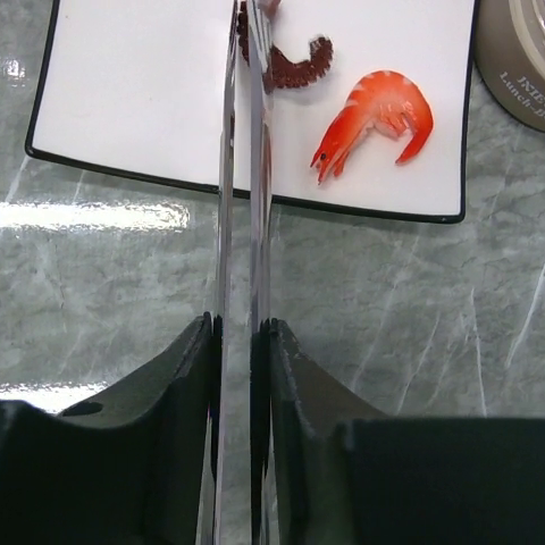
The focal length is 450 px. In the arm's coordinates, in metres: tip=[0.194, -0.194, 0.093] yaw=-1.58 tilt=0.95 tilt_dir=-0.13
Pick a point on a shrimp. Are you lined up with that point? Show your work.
Shrimp: pixel (384, 102)
Going straight down, the gripper lands at: (223, 318)
Offset right in the image ~ 0.077 m
Offset up in the image ~ 0.110 m
Image right, in the arm's axes = (cos(yaw), sin(yaw)) = (cos(-1.58), sin(-1.58)) = (-0.009, -1.000)
Image up, in the arm's axes = (-sin(yaw), cos(yaw)) = (1.000, -0.009)
Move = offset right * image right + offset up * image up = 0.077 * (-0.009, -1.000) + 0.110 * (1.000, -0.009) = (0.109, -0.078) m
Target = tip + move = (0.194, -0.194) + (0.109, -0.078) = (0.303, -0.272) m
Distance to move = sqrt(0.109**2 + (-0.078)**2) = 0.134 m
Lined up (within 0.02 m)? 0.134 >= 0.02, so no
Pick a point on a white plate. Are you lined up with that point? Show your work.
White plate: pixel (130, 99)
Going straight down, the gripper lands at: (223, 318)
Offset right in the image ~ -0.049 m
Offset up in the image ~ 0.106 m
Image right, in the arm's axes = (cos(yaw), sin(yaw)) = (cos(-1.58), sin(-1.58)) = (-0.009, -1.000)
Image up, in the arm's axes = (-sin(yaw), cos(yaw)) = (1.000, -0.009)
Move = offset right * image right + offset up * image up = -0.049 * (-0.009, -1.000) + 0.106 * (1.000, -0.009) = (0.106, 0.048) m
Target = tip + move = (0.194, -0.194) + (0.106, 0.048) = (0.300, -0.146) m
Distance to move = sqrt(0.106**2 + 0.048**2) = 0.116 m
Lined up (within 0.02 m)? 0.116 >= 0.02, so no
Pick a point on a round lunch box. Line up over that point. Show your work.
Round lunch box: pixel (530, 65)
Going straight down, the gripper lands at: (223, 318)
Offset right in the image ~ 0.144 m
Offset up in the image ~ 0.125 m
Image right, in the arm's axes = (cos(yaw), sin(yaw)) = (cos(-1.58), sin(-1.58)) = (-0.009, -1.000)
Image up, in the arm's axes = (-sin(yaw), cos(yaw)) = (1.000, -0.009)
Move = offset right * image right + offset up * image up = 0.144 * (-0.009, -1.000) + 0.125 * (1.000, -0.009) = (0.124, -0.145) m
Target = tip + move = (0.194, -0.194) + (0.124, -0.145) = (0.318, -0.339) m
Distance to move = sqrt(0.124**2 + (-0.145)**2) = 0.191 m
Lined up to begin with (within 0.02 m)? 0.191 >= 0.02, so no
